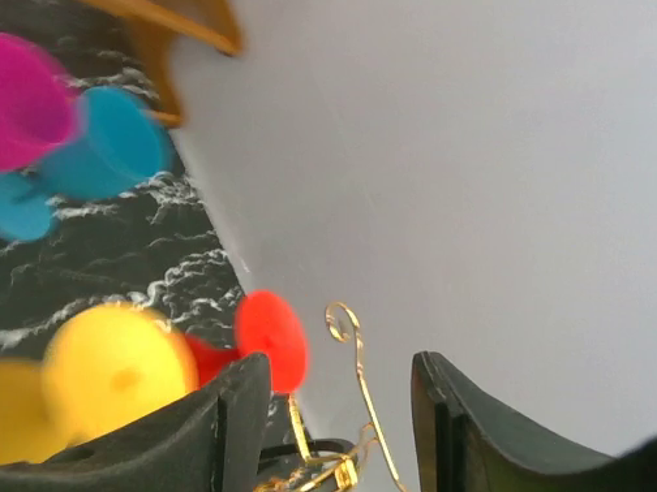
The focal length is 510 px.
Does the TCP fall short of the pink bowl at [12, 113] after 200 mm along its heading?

yes

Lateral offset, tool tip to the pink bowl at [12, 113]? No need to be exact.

left 263 mm

